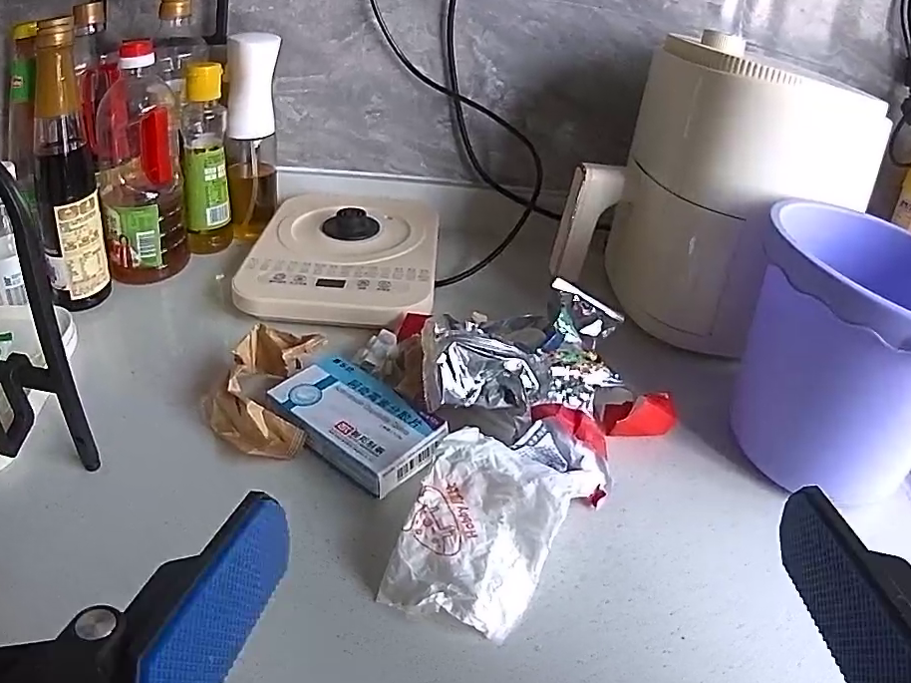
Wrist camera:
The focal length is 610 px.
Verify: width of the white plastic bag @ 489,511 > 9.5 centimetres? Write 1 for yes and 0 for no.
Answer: 0
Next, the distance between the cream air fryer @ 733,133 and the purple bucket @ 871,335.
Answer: Looks like 19.8 centimetres.
